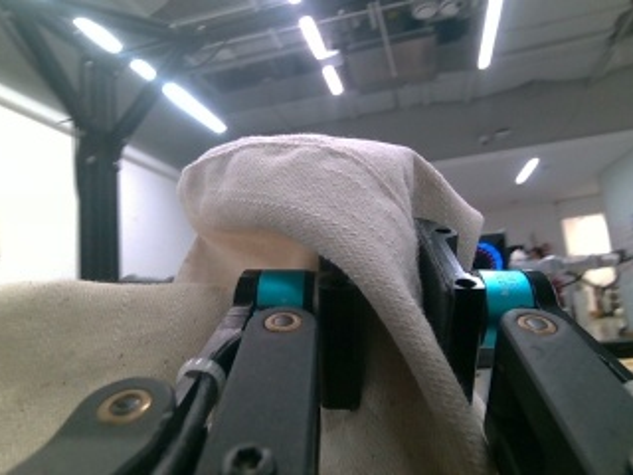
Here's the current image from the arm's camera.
true distance point [24, 137] to point [273, 282] - 4.29 m.
distant one of point [24, 137], point [303, 48] - Point [303, 48].
point [115, 238] distance from point [171, 208] - 4.41 m.
Distance (point [479, 177], point [303, 48]) - 3.25 m.
measured depth of point [479, 177] - 6.36 m.
